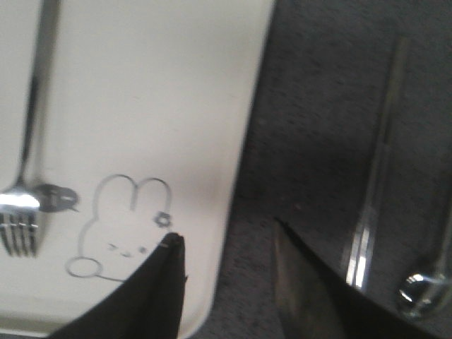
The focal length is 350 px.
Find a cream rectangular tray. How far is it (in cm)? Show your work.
Location: (152, 79)
Edge pixels: (34, 145), (232, 185)
Size in pixels = √((232 - 34)² + (185 - 145)²) = 202 px
Actual size ≈ 12.8 cm
Distance = focal length × actual size / size in pixels = 350 × 12.8 / 202 = 22.2 cm
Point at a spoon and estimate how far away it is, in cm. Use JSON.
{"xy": [424, 292], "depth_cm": 24.5}
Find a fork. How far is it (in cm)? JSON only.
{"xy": [19, 204], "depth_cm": 22.2}
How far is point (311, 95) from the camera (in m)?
0.236
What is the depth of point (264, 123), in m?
0.234
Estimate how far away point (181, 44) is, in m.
0.227
